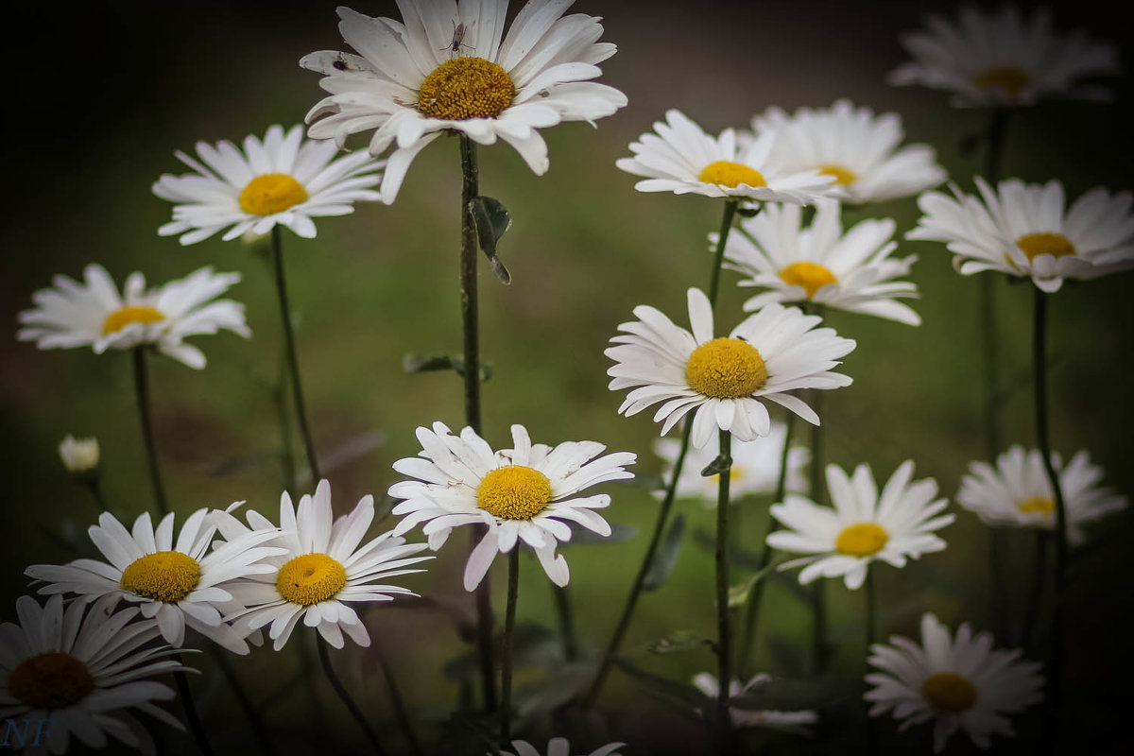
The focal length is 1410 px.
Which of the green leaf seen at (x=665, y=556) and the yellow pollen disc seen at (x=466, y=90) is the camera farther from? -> The green leaf, it's more distant.
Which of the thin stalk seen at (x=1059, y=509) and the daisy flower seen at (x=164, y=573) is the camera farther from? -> The thin stalk, it's more distant.
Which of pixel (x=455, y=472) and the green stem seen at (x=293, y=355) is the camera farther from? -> The green stem seen at (x=293, y=355), it's more distant.
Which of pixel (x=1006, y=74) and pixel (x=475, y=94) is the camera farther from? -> Pixel (x=1006, y=74), it's more distant.
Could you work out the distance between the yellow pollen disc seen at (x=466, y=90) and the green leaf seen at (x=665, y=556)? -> The distance is about 0.134 m.
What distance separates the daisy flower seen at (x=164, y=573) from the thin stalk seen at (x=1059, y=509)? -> Approximately 0.221 m.
